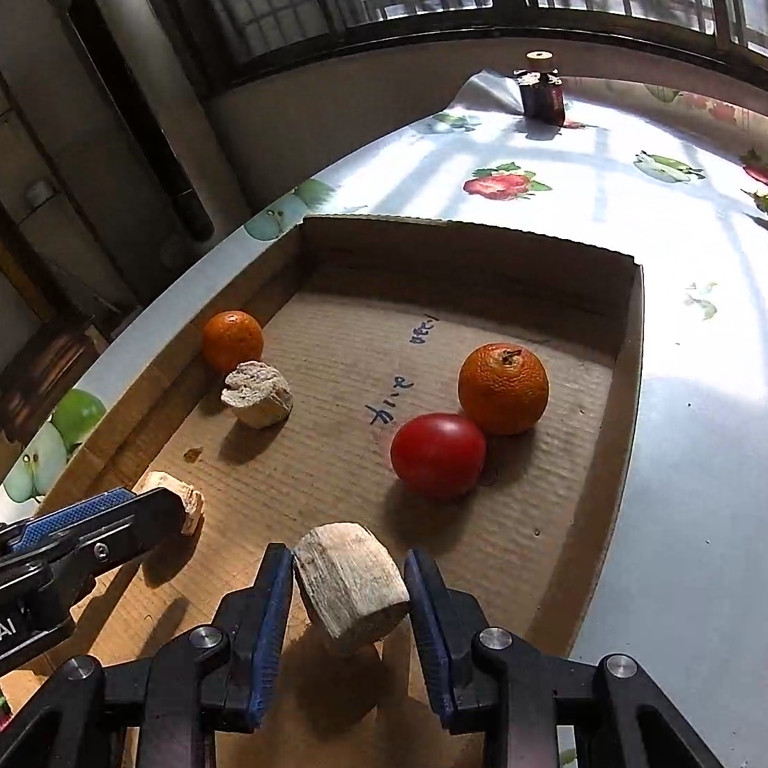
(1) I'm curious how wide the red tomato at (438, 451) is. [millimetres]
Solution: Around 32 mm.
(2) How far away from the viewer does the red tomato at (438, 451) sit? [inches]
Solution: Around 5.3 in.
